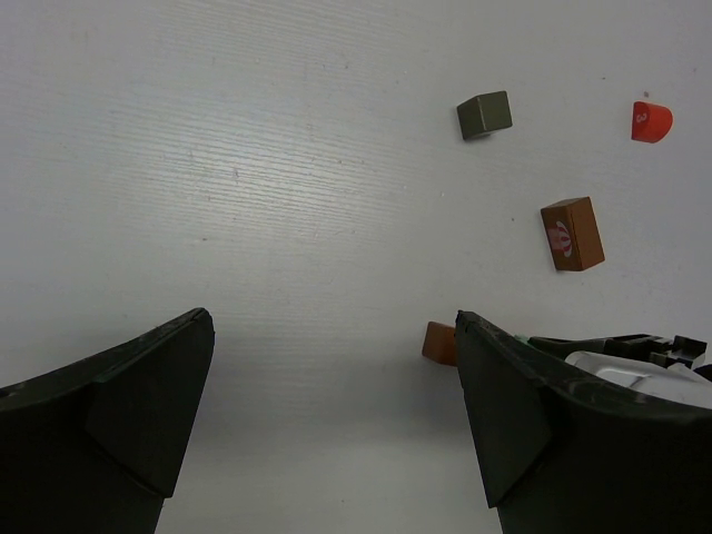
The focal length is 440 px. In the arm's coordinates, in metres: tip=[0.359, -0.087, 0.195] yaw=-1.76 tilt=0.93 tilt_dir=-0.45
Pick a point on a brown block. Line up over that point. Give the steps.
Brown block: pixel (438, 347)
Spot straight below the gripper: (259, 294)
Gap right in the picture ≈ 0.137 m
Gap up in the picture ≈ -0.043 m
Picture right, in the arm's axes = (cos(yaw), sin(yaw)) = (cos(-1.76), sin(-1.76)) = (-0.188, -0.982)
Picture up, in the arm's axes = (-sin(yaw), cos(yaw)) = (0.982, -0.188)
Move = gap right × picture right + gap up × picture up = 0.137 × (-0.188, -0.982) + (-0.043) × (0.982, -0.188) = (-0.068, -0.126) m
New position = tip + move = (0.359, -0.087) + (-0.068, -0.126) = (0.291, -0.213) m
Distance to move = √((-0.068)² + (-0.126)²) = 0.143 m
Already lined up (within 0.02 m)? 0.143 ≥ 0.02, so no
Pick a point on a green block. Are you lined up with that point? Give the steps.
Green block: pixel (485, 114)
Spot straight below the gripper: (259, 294)
Gap right in the picture ≈ 0.169 m
Gap up in the picture ≈ 0.140 m
Picture right, in the arm's axes = (cos(yaw), sin(yaw)) = (cos(-1.76), sin(-1.76)) = (-0.188, -0.982)
Picture up, in the arm's axes = (-sin(yaw), cos(yaw)) = (0.982, -0.188)
Move = gap right × picture right + gap up × picture up = 0.169 × (-0.188, -0.982) + 0.140 × (0.982, -0.188) = (0.106, -0.192) m
New position = tip + move = (0.359, -0.087) + (0.106, -0.192) = (0.465, -0.279) m
Distance to move = √(0.106² + (-0.192)²) = 0.219 m
Lined up (within 0.02 m)? 0.219 ≥ 0.02, so no
